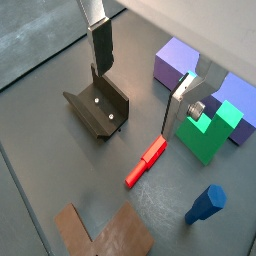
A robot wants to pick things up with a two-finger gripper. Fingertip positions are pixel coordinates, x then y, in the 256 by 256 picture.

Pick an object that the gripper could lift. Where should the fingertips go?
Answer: [[195, 184], [218, 226]]

